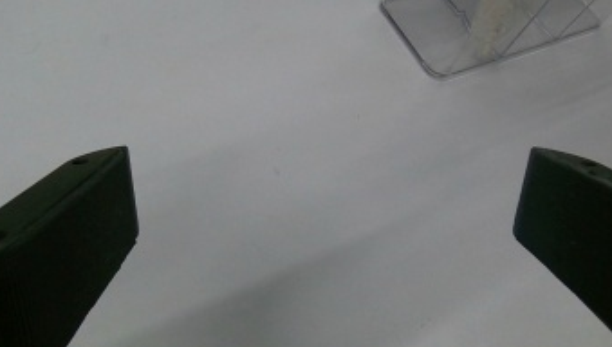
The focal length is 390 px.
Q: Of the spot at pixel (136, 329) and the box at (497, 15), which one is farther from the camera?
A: The box at (497, 15).
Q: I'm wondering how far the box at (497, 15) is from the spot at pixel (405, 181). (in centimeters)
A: Approximately 8.4 centimeters.
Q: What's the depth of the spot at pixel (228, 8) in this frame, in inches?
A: Approximately 7.9 inches.
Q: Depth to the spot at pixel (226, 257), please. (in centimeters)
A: Approximately 14.6 centimeters.
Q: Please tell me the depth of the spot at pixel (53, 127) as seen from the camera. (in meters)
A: Approximately 0.159 meters.
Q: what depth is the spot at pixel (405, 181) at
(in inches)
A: Approximately 6.7 inches.
